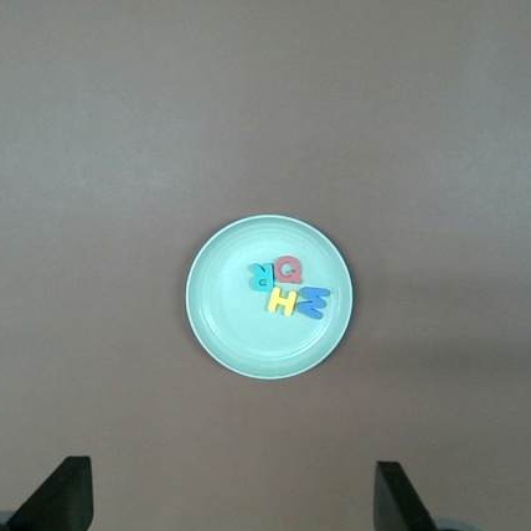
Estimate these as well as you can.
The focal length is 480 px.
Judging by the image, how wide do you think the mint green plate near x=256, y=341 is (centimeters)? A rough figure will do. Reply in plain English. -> The span of the mint green plate near x=256, y=341 from edge to edge is 20 cm.
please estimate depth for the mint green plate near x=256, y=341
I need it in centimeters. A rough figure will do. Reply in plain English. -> The mint green plate near x=256, y=341 sits 61 cm from the camera.
